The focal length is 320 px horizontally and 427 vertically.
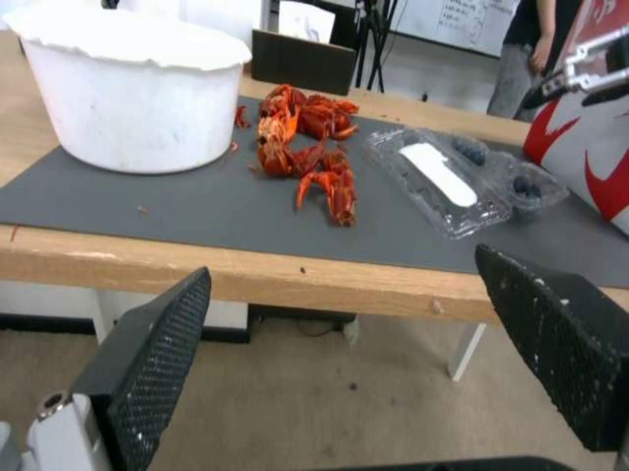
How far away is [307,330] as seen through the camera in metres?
1.30

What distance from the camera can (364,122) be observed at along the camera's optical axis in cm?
61.1

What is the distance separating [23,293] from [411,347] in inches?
55.46

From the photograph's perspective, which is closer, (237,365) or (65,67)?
(65,67)

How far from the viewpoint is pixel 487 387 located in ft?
4.18

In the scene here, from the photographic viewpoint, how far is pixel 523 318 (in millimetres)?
93

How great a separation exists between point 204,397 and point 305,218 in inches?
34.93

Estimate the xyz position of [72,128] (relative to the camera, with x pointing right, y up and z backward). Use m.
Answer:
(-0.229, 0.079, -0.298)

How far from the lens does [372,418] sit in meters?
1.08

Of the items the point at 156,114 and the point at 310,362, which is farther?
the point at 310,362

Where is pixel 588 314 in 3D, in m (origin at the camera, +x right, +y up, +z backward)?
(0.066, -0.013, -0.076)

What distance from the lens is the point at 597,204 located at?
48.1cm

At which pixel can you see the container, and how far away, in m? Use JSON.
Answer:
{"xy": [469, 176], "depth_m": 0.406}

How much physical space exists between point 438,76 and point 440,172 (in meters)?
3.06

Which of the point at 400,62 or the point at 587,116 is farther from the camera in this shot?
the point at 400,62

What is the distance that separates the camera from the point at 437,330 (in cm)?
143.4

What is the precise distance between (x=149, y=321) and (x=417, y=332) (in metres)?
1.45

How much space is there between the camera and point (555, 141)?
1.867 feet
